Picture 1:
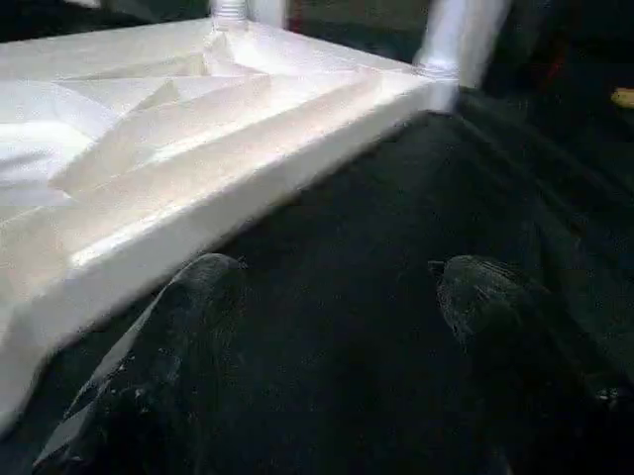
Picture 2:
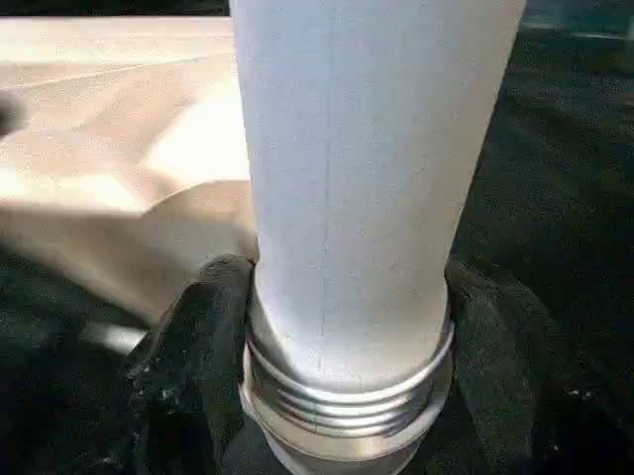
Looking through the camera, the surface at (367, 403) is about 83 millimeters away.
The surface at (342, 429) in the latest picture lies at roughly 86 millimeters from the camera.
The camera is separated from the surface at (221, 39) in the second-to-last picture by 498 millimeters.
